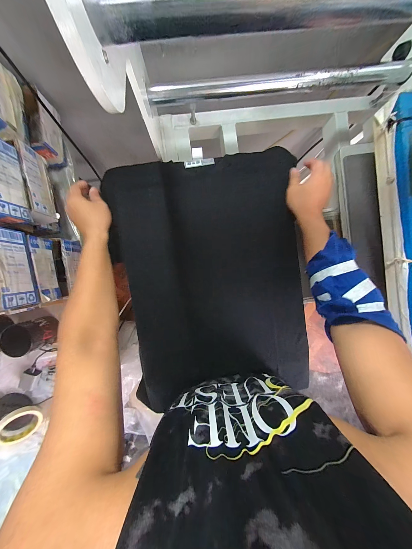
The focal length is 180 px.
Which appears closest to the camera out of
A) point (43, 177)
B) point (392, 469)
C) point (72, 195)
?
point (392, 469)

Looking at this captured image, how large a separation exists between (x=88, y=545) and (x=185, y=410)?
6.14 inches

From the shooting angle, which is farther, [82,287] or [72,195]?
[72,195]

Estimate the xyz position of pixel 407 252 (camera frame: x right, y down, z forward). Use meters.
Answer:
(0.366, -0.040, 0.333)

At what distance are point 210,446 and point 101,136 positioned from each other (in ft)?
2.85

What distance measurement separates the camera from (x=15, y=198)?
13.93 inches

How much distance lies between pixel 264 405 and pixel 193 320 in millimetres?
244

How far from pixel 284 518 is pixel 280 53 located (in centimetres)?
80.7

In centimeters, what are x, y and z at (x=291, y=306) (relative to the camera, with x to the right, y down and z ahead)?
(20.4, 7.6, 43.9)

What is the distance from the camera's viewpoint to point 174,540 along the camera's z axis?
135 millimetres

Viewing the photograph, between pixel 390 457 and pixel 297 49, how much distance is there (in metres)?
0.77

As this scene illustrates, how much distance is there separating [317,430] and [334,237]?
0.30m

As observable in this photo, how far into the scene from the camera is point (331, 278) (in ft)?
1.06

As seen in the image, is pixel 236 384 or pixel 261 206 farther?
pixel 261 206

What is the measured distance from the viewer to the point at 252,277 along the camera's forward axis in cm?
47.1

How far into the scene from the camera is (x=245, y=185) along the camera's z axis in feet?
1.47

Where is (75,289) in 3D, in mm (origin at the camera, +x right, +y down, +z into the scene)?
(-227, 26, 319)

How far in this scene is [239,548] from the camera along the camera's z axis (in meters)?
0.13

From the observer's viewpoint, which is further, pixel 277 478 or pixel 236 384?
pixel 236 384

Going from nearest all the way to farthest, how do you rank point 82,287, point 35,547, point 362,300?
point 35,547 → point 362,300 → point 82,287

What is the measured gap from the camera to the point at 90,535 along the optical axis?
13.8cm

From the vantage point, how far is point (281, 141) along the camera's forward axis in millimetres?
864

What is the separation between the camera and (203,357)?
0.45 m
